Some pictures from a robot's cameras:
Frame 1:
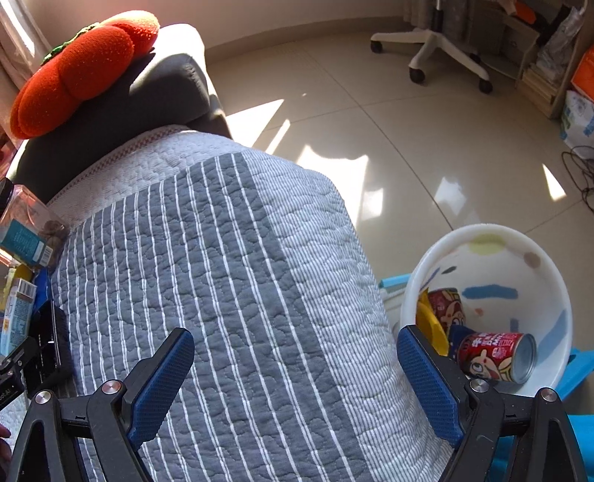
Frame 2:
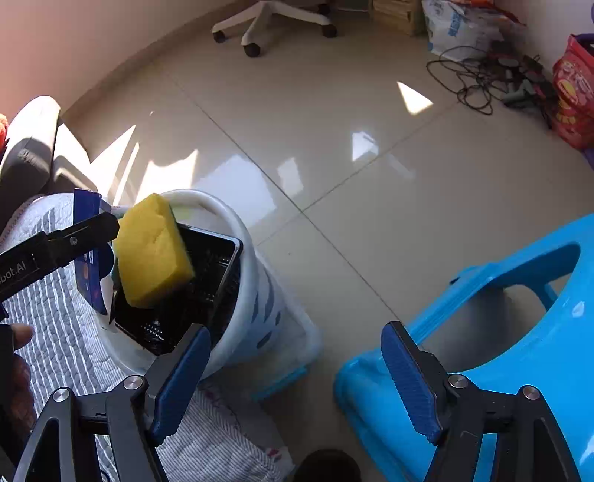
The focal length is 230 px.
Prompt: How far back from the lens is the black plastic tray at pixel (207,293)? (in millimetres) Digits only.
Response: 180

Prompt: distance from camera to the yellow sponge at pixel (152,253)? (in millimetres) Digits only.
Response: 159

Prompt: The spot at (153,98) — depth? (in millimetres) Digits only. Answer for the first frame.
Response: 322

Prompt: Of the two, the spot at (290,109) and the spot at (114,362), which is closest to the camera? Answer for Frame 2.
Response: spot at (114,362)

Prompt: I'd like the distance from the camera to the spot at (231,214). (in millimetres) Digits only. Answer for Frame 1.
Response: 262

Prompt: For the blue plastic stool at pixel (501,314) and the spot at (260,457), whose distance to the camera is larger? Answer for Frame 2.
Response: blue plastic stool at pixel (501,314)

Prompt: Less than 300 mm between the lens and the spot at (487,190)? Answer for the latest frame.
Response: No

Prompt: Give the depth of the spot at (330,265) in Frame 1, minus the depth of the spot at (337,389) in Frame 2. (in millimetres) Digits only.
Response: -146

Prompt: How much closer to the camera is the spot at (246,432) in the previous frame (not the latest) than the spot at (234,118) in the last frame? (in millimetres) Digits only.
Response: 445

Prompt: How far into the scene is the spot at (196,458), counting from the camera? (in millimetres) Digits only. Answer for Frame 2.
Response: 174

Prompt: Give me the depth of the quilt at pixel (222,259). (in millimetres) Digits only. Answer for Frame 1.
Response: 254

